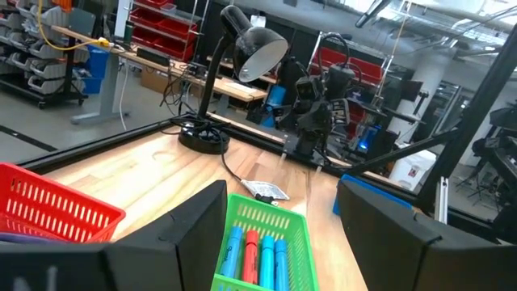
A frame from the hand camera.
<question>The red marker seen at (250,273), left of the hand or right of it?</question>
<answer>left</answer>
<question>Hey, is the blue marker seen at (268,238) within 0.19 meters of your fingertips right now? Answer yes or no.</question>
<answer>no</answer>
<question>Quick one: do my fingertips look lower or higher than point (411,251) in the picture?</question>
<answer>higher</answer>
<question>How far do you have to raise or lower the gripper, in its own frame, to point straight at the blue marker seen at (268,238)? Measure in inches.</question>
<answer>down 7.4 inches</answer>
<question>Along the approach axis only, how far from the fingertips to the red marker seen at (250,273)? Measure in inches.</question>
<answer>5.2 inches</answer>
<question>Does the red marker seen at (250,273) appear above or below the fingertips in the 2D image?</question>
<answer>below</answer>
